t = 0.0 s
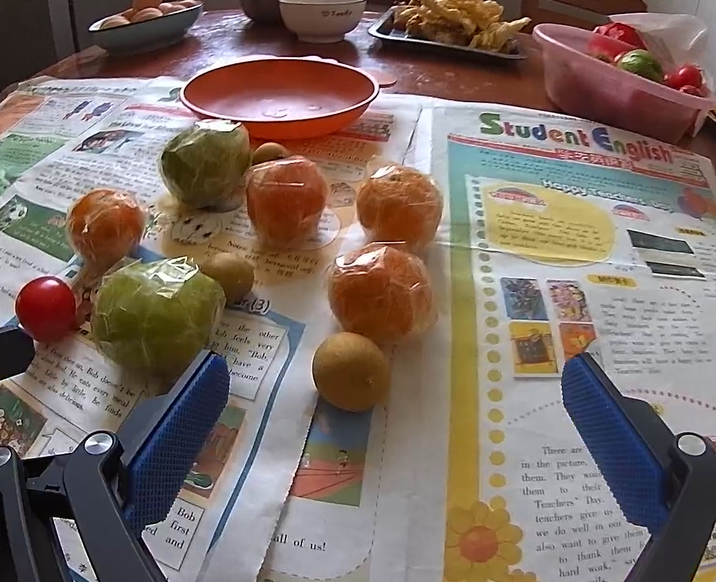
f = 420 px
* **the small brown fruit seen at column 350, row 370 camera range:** 133 mm
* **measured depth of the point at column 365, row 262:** 147 mm
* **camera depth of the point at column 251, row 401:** 143 mm
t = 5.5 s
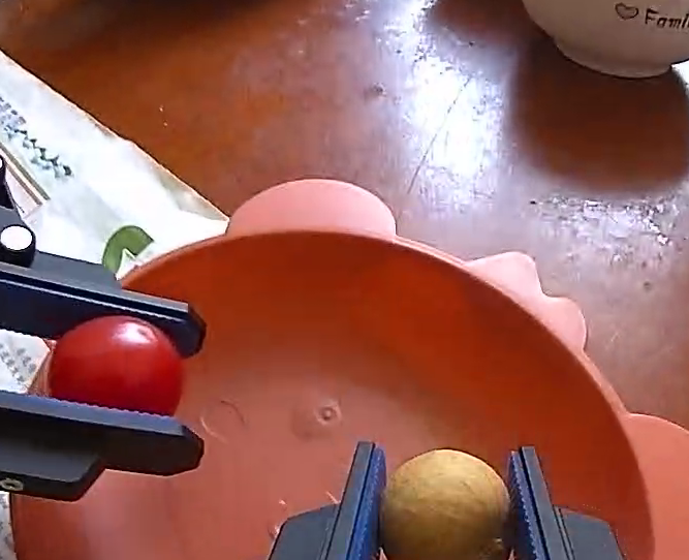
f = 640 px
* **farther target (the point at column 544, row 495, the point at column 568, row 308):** the point at column 568, row 308
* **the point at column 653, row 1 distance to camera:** 211 mm
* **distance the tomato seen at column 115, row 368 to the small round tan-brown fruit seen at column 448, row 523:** 72 mm
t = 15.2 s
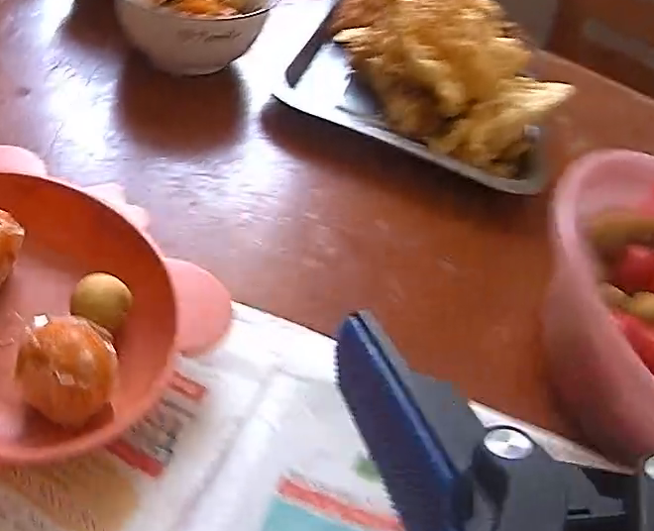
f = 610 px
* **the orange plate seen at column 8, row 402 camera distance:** 211 mm
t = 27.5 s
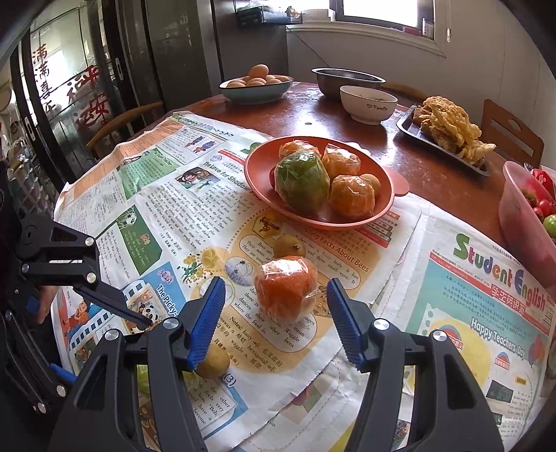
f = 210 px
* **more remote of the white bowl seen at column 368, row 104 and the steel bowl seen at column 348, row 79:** the steel bowl
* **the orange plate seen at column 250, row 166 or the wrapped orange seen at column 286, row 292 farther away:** the orange plate
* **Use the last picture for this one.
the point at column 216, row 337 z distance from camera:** 129 mm
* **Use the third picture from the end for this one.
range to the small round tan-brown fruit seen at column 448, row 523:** 99 mm
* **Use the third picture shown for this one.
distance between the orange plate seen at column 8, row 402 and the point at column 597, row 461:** 259 mm
